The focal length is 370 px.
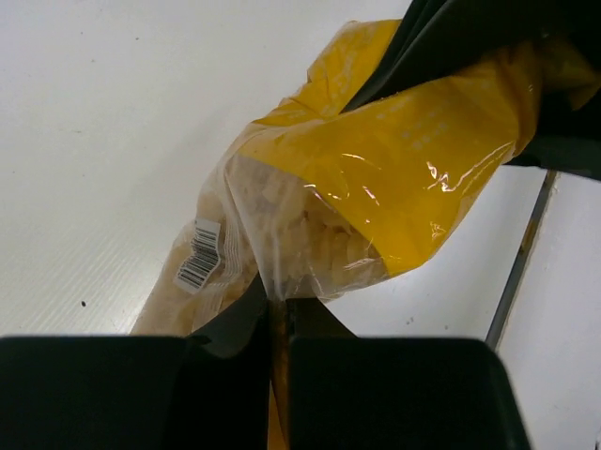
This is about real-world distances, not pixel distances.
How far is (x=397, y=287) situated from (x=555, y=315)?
191mm

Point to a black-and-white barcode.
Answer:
(195, 262)

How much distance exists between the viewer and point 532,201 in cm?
41.7

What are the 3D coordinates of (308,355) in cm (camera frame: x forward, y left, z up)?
(3.3, -0.1, -1.1)

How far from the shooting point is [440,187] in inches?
4.08

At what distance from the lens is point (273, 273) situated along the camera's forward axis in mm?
116

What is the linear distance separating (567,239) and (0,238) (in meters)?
0.54

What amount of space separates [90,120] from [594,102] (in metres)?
0.32

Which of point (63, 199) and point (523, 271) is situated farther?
point (523, 271)

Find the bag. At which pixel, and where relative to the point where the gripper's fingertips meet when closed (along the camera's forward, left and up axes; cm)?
(414,178), offset (-4.6, -3.8, 3.1)

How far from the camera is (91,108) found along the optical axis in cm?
29.7

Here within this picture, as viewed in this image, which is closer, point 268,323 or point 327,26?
point 268,323

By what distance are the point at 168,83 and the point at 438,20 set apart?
0.27 metres

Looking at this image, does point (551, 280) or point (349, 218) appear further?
point (551, 280)

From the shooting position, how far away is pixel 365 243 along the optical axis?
0.10 m

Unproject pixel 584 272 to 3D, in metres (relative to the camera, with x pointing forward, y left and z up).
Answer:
(0.414, -0.322, -0.050)

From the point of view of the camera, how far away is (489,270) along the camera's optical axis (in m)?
0.38

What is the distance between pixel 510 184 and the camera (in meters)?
0.41

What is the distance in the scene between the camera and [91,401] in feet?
0.10

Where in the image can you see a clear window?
(282,234)
